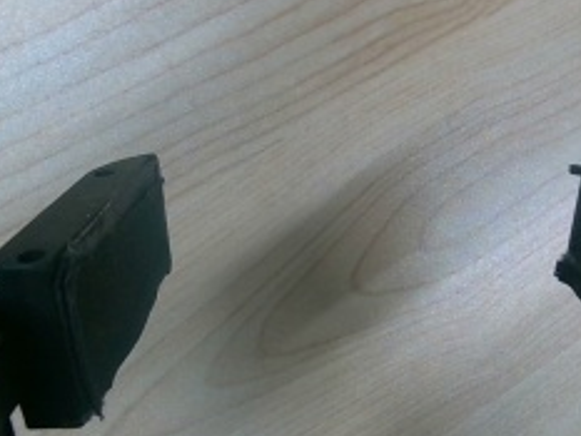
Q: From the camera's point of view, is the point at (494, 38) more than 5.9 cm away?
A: Yes
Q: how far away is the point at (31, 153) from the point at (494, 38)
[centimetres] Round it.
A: 13 cm
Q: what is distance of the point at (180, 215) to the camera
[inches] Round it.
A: 6 in
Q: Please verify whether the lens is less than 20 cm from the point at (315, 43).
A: Yes
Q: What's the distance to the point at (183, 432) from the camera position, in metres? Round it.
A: 0.14 m
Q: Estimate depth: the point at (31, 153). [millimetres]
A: 144 mm
